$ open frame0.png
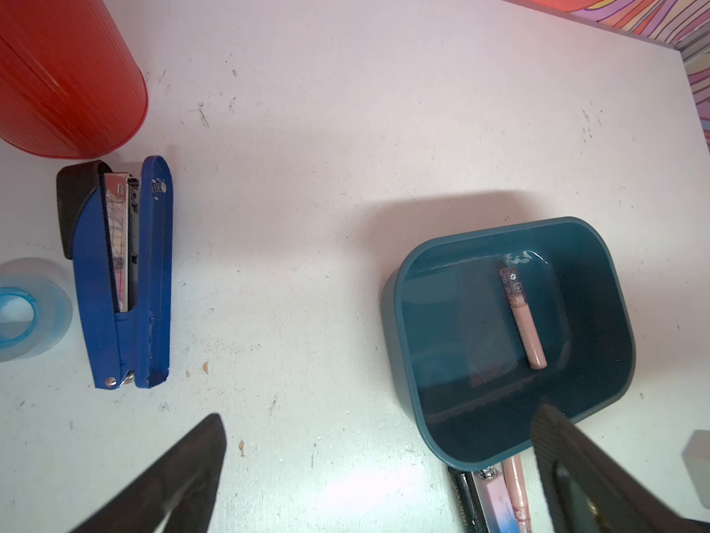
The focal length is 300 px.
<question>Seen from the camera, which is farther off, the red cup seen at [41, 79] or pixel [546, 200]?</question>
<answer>pixel [546, 200]</answer>
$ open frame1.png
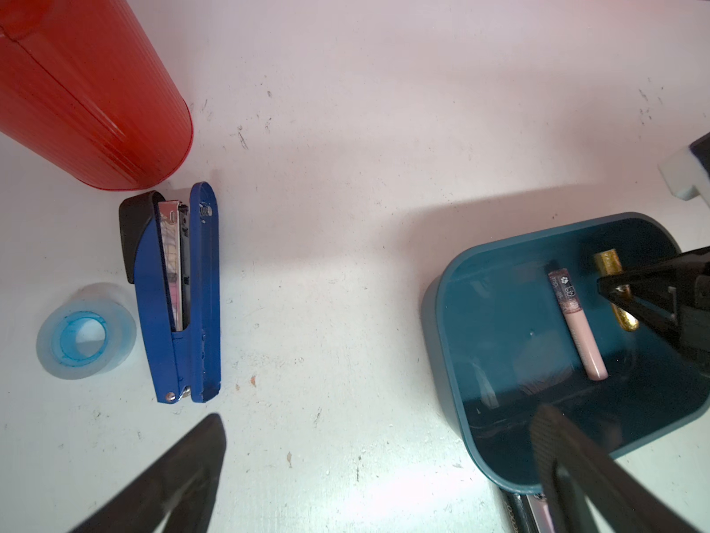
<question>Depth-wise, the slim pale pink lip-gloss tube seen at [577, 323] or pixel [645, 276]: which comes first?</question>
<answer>pixel [645, 276]</answer>
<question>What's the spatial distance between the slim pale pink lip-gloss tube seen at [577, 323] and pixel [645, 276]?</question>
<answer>roughly 2.7 inches</answer>
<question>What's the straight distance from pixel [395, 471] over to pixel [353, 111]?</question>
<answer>roughly 12.3 inches</answer>
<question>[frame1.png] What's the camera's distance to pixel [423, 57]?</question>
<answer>roughly 12.7 inches</answer>
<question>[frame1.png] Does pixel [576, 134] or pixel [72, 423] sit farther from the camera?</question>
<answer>pixel [576, 134]</answer>
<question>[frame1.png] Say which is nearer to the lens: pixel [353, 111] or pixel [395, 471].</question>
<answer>pixel [395, 471]</answer>
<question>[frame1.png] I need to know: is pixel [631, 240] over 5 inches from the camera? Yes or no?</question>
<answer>yes</answer>
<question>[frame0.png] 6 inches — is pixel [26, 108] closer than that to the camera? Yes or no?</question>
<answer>no</answer>
